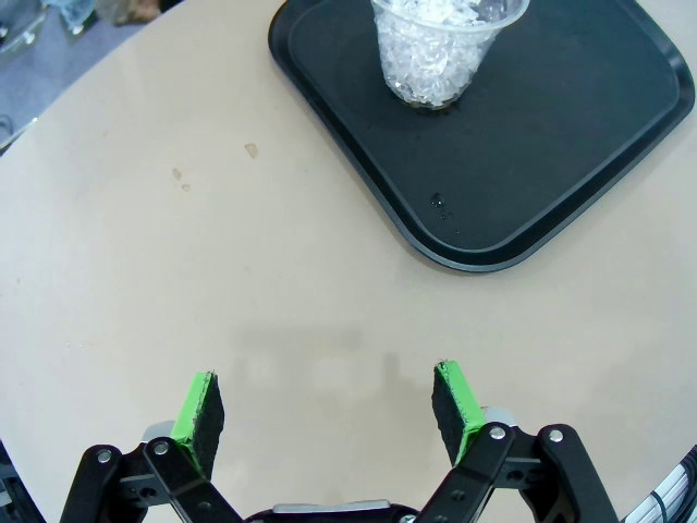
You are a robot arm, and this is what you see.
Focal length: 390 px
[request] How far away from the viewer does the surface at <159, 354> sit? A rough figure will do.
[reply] 26 centimeters.
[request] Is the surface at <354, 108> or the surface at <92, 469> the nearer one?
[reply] The surface at <92, 469>.
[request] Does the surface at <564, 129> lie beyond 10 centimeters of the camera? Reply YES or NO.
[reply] YES.
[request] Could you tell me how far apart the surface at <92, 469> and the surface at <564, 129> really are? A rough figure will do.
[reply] 32 centimeters.
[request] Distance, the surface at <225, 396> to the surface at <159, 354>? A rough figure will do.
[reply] 6 centimeters.
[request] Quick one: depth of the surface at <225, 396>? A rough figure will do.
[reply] 25 centimeters.
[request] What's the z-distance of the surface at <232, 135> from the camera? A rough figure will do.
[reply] 27 centimeters.
